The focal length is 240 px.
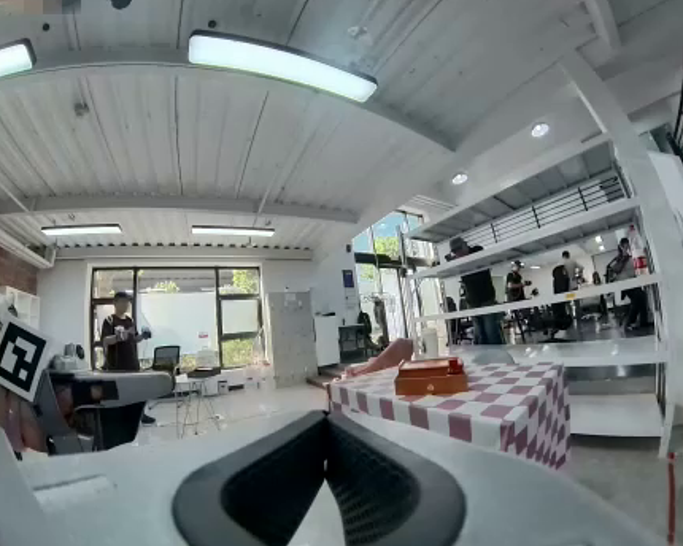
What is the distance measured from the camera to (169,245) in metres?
4.023

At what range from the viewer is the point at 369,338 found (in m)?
5.464

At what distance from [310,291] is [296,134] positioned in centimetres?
321.9

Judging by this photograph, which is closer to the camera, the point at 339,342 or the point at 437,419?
the point at 437,419

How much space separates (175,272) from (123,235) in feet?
4.128

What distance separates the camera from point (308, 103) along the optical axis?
6.107 feet

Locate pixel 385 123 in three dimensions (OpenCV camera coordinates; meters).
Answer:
(0.391, -1.333, 1.961)

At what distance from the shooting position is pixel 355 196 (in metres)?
3.515

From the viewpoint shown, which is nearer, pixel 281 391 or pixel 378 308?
pixel 281 391

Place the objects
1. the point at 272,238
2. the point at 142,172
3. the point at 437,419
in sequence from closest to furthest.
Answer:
the point at 437,419, the point at 142,172, the point at 272,238

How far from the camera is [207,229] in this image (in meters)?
2.984

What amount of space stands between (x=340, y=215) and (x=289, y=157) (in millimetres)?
1495

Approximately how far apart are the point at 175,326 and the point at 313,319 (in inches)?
108.46

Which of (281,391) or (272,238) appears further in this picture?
(272,238)

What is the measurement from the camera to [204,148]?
2083 mm

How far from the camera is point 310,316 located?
4730 mm

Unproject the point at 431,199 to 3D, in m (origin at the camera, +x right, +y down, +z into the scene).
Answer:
(3.120, -2.601, 8.044)

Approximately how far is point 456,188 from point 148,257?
346.83 inches

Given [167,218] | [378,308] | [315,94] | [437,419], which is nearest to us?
[437,419]

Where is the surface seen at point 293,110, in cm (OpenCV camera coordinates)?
(-41.0, -144.1, 189.9)

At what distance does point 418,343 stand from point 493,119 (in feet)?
7.774

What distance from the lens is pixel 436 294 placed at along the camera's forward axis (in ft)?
24.379

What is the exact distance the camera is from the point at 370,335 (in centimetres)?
560.6
